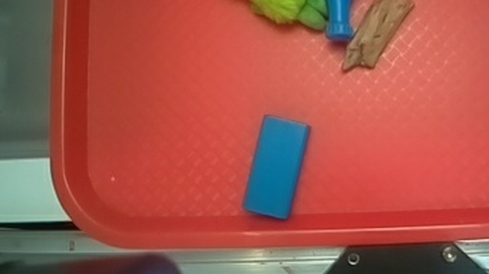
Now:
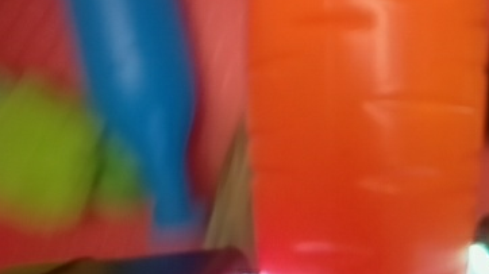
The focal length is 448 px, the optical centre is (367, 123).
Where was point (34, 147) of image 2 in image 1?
out of view
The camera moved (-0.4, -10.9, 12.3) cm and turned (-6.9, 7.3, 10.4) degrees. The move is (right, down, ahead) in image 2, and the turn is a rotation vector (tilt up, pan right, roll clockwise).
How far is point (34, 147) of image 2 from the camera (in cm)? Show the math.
Match in image 1: out of view, so can't triangulate
Depth by eye ~ 11.9 cm
